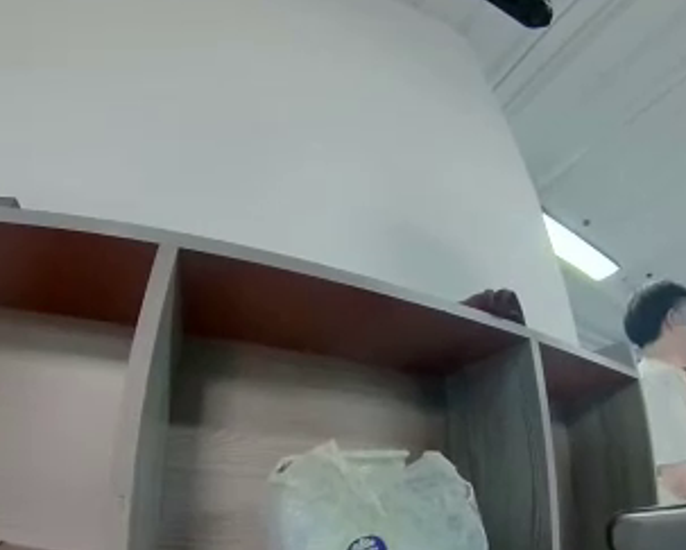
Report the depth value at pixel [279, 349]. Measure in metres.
roughly 0.341 metres
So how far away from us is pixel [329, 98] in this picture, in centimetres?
roughly 66.0 centimetres
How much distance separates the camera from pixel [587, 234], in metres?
roughly 2.529 metres
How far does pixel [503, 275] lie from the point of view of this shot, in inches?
roughly 23.2 inches
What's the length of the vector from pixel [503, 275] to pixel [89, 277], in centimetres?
roughly 59.1 centimetres
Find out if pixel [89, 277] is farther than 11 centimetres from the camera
yes
